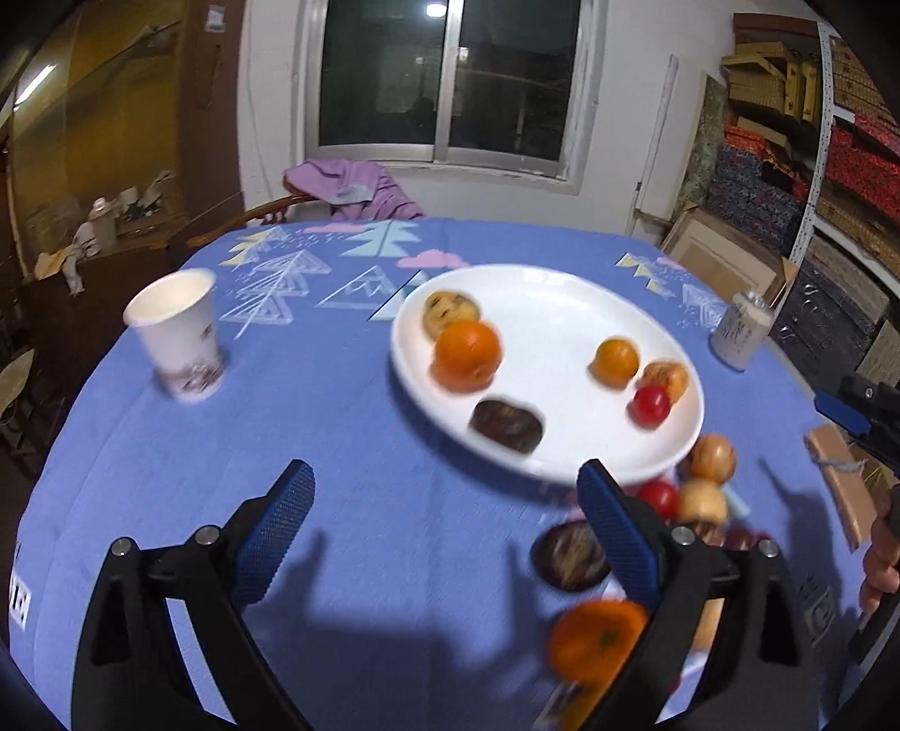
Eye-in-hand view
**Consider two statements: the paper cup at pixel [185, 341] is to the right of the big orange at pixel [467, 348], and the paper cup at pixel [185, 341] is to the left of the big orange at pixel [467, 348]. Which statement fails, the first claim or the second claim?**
The first claim.

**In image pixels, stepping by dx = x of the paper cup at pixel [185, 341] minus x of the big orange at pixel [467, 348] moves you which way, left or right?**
Left.

